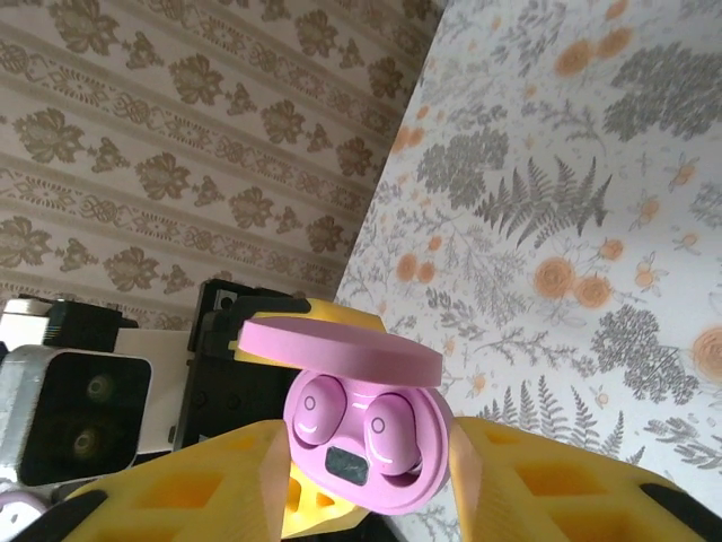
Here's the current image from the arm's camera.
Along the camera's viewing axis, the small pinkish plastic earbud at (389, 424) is 12 centimetres out.
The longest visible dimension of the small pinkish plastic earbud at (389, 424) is 2 centimetres.
